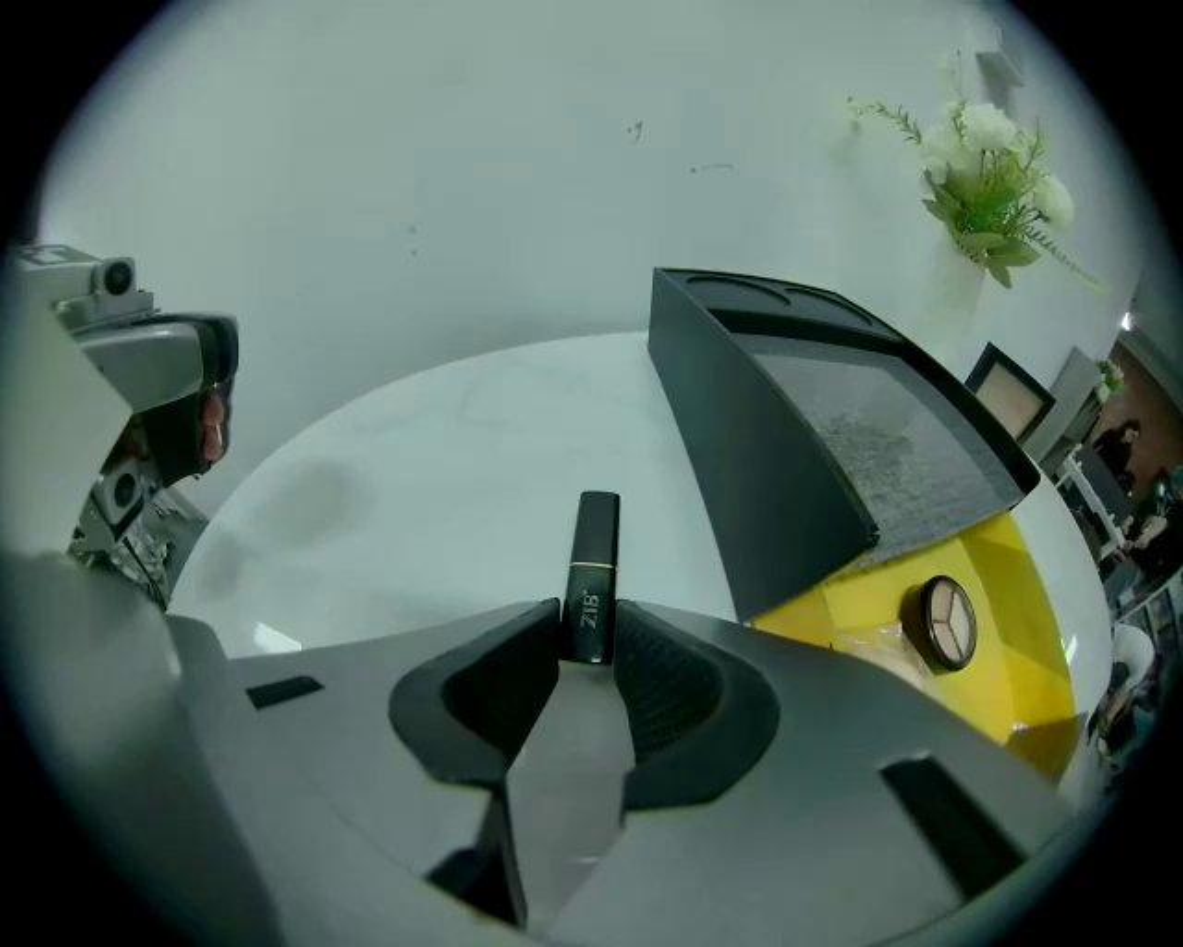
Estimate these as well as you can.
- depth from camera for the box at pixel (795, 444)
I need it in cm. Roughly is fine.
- 7 cm
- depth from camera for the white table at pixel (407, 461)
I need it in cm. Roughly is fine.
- 18 cm
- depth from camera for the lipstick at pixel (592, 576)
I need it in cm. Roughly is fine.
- 11 cm
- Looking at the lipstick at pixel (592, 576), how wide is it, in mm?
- 19 mm
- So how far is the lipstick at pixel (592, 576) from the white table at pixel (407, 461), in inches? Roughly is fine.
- 6 in
